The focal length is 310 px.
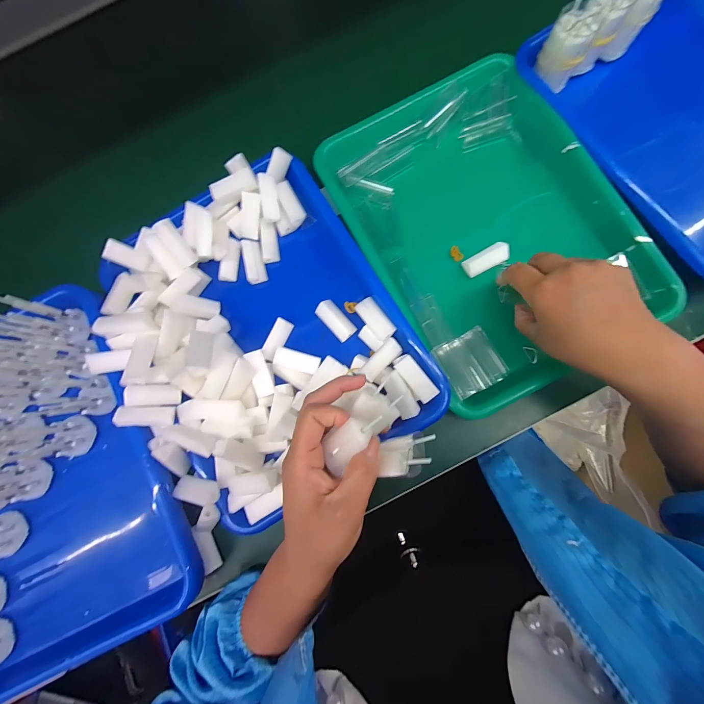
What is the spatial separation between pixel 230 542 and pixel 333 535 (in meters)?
0.186

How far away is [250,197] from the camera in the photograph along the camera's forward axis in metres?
0.320

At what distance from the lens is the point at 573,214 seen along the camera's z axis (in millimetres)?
328

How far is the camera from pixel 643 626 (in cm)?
14.8

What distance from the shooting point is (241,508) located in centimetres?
28.5

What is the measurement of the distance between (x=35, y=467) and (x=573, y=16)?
0.674 m

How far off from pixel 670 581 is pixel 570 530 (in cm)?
4.6

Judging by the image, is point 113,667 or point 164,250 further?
point 113,667

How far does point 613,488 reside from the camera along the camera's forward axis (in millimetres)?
589

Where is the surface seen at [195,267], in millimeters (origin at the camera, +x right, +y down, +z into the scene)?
(-172, -92, 334)

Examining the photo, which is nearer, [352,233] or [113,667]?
[352,233]

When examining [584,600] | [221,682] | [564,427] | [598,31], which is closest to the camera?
[584,600]

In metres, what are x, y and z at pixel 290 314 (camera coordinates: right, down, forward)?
(-0.071, -0.043, 0.351)

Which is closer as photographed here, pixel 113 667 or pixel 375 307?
pixel 375 307

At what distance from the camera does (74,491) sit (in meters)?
0.318

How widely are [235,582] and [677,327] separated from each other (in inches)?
20.00

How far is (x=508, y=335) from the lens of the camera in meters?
0.322

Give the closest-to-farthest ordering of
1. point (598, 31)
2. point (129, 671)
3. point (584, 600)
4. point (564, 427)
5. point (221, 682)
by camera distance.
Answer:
point (584, 600)
point (221, 682)
point (598, 31)
point (564, 427)
point (129, 671)

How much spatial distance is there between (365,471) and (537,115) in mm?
400

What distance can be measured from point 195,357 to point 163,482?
0.398 ft

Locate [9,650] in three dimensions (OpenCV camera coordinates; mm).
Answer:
(-319, 278, 285)

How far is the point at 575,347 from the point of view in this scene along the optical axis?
0.766 feet

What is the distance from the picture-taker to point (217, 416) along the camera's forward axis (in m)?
0.289
